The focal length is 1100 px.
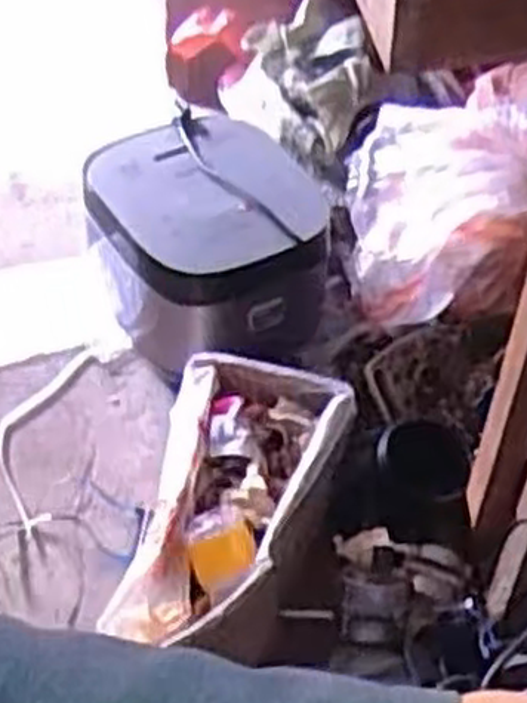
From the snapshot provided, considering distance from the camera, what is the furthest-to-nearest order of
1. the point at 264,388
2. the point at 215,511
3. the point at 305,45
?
the point at 305,45 → the point at 264,388 → the point at 215,511

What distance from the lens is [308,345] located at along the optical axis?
55.61 inches

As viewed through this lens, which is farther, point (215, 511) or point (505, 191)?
point (505, 191)

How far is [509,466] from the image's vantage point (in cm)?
112.4

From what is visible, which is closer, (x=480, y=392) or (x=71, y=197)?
(x=480, y=392)

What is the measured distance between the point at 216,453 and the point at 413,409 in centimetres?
29.1

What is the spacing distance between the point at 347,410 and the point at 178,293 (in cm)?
25.3

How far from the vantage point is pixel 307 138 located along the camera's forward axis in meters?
1.459

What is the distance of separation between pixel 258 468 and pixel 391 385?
0.264m

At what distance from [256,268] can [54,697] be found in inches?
37.60

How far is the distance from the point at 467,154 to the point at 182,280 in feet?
1.221

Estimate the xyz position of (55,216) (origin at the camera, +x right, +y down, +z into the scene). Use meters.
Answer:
(-0.296, -0.192, 1.565)

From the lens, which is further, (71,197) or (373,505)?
(71,197)

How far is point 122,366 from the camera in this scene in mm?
1421

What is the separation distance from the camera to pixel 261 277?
4.178ft

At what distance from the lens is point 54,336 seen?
1451mm

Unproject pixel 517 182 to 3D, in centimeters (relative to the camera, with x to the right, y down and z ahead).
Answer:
(29.0, -19.3, 125.5)

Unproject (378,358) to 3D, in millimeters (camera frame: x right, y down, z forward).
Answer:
(139, 9, 1333)

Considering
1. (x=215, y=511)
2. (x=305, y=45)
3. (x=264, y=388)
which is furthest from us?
(x=305, y=45)

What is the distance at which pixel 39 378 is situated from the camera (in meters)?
1.409

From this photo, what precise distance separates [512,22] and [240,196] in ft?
1.872

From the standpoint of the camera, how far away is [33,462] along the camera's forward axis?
4.299 ft

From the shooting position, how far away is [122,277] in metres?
1.452
